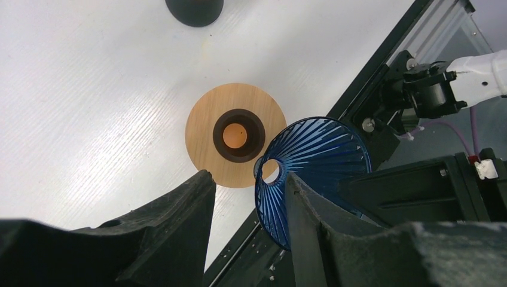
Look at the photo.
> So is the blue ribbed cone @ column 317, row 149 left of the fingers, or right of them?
right
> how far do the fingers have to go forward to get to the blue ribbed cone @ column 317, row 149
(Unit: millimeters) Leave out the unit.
44
